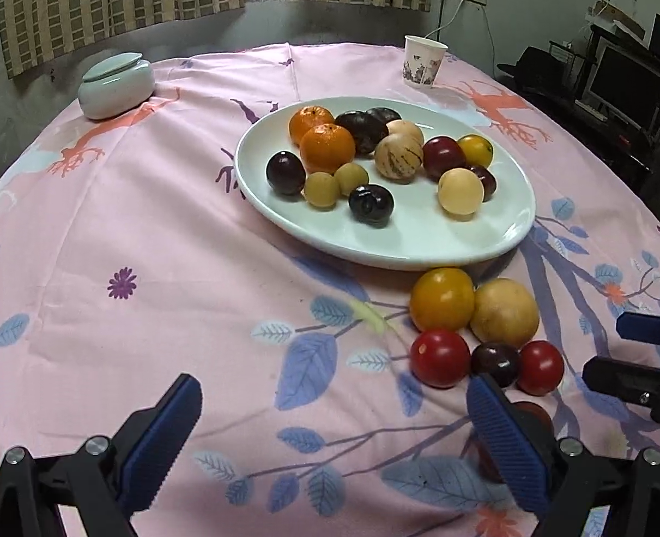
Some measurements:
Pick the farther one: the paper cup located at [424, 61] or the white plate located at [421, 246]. paper cup
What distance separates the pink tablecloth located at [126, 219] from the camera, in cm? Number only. 24.5
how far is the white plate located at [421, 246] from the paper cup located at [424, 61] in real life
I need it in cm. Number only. 39.1
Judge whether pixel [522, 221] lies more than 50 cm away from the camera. no
